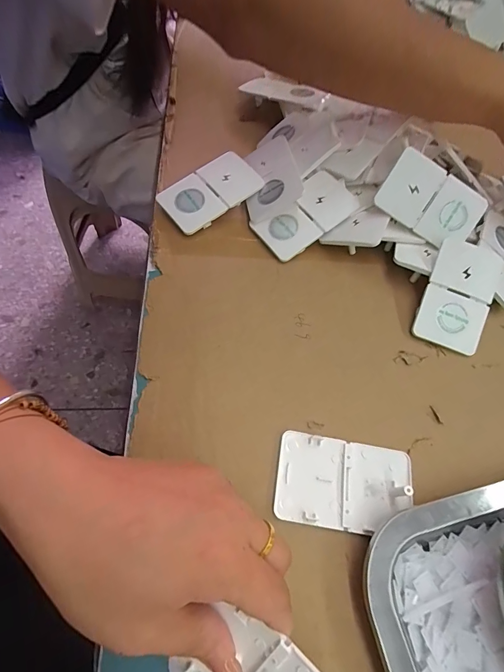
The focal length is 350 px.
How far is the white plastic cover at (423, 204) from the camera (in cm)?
29.3
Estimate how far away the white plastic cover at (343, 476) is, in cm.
22.0
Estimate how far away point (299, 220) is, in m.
0.303
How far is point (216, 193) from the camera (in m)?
0.306
